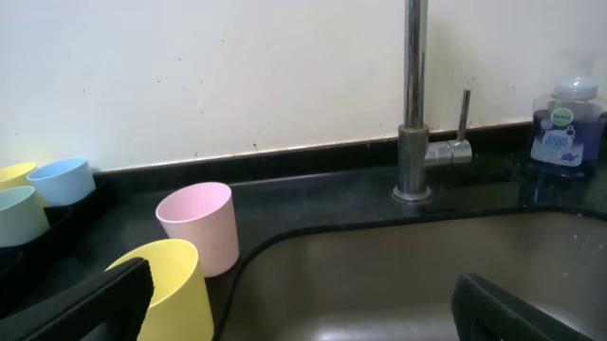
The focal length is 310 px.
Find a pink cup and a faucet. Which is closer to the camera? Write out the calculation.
Pink cup: at (197, 225), depth ≈ 29.5 cm
Faucet: at (413, 105), depth ≈ 37.3 cm
Depths: 29.5 < 37.3
Answer: pink cup
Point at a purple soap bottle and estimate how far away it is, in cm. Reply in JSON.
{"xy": [568, 124], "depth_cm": 39.0}
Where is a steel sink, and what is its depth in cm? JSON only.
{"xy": [398, 285], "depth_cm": 30.6}
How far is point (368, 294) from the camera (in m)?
0.301
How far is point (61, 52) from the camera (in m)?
0.455
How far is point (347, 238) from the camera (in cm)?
35.0
